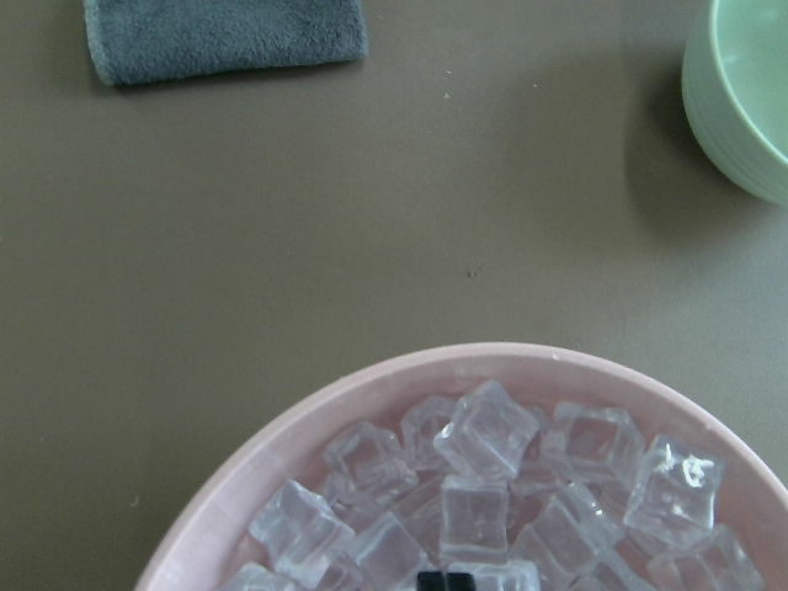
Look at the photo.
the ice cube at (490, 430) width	2.7 centimetres.
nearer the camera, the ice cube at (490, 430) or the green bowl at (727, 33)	The ice cube.
